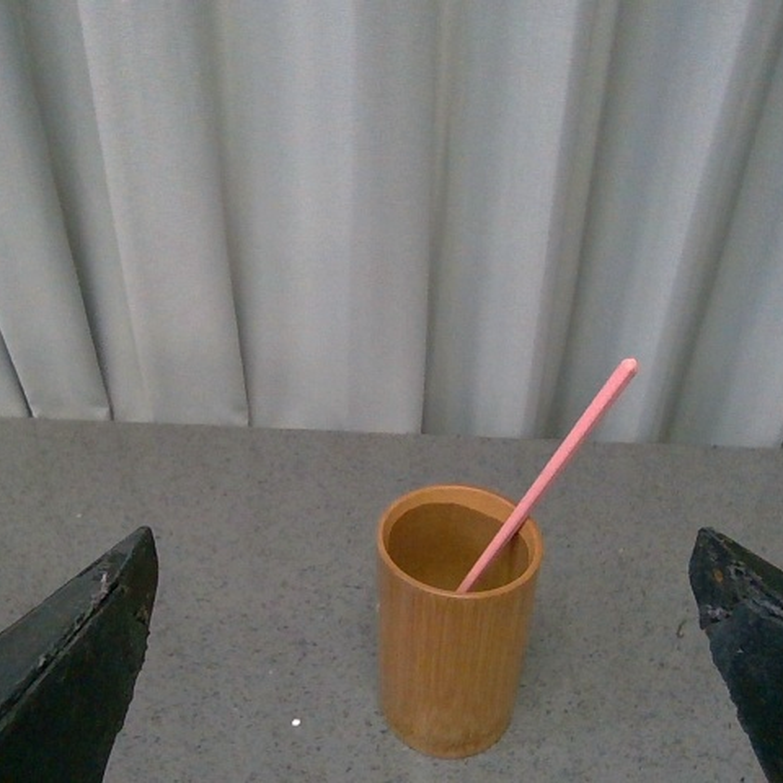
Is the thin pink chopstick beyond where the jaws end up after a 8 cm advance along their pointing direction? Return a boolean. True
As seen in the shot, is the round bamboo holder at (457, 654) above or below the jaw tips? Below
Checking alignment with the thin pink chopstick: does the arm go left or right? Right
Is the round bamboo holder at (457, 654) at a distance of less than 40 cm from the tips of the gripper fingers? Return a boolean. True
